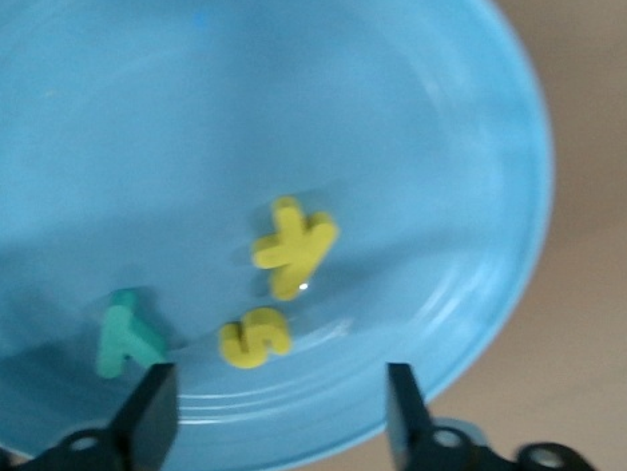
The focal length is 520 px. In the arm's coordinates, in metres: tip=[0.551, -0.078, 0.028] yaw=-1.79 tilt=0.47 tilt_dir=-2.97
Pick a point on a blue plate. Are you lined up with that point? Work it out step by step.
Blue plate: pixel (137, 58)
Spot straight below the gripper: (272, 333)
Offset right in the image ≈ -0.029 m
Offset up in the image ≈ 0.099 m
Image right, in the arm's axes = (cos(yaw), sin(yaw)) = (cos(-1.79), sin(-1.79)) = (-0.217, -0.976)
Image up, in the arm's axes = (-sin(yaw), cos(yaw)) = (0.976, -0.217)
Move = offset right × image right + offset up × image up = -0.029 × (-0.217, -0.976) + 0.099 × (0.976, -0.217) = (0.103, 0.007) m
Goal = tip + move = (0.551, -0.078) + (0.103, 0.007) = (0.654, -0.071) m
Length of the move = √(0.103² + 0.007²) = 0.103 m
Lined up (within 0.02 m)? 0.103 ≥ 0.02, so no
